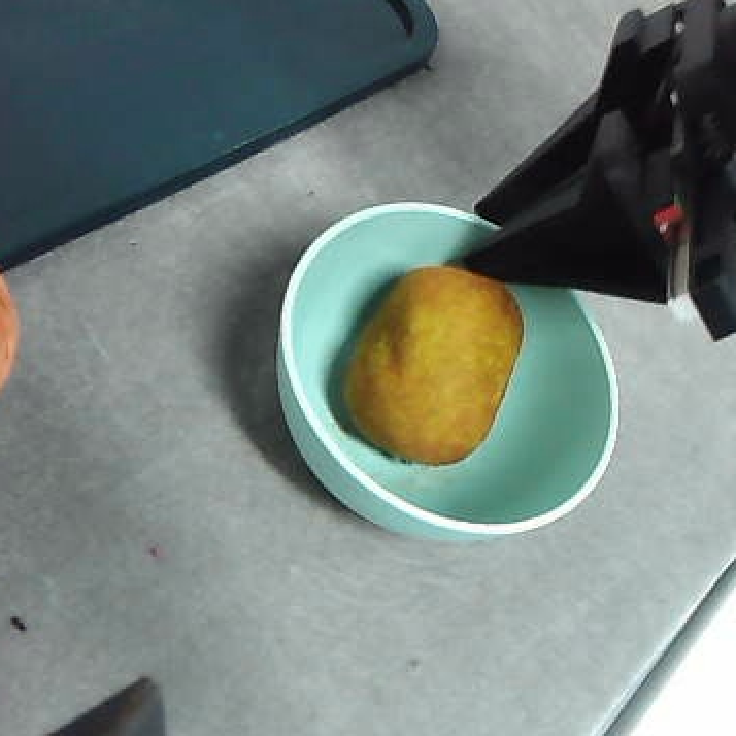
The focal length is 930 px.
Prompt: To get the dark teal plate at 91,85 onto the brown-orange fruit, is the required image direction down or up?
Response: down

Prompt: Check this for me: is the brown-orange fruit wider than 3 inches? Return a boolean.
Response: False

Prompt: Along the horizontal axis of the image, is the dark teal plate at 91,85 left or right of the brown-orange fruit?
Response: left

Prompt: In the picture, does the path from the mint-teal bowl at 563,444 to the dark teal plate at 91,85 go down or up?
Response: up

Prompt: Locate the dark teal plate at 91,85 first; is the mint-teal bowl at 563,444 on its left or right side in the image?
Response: right

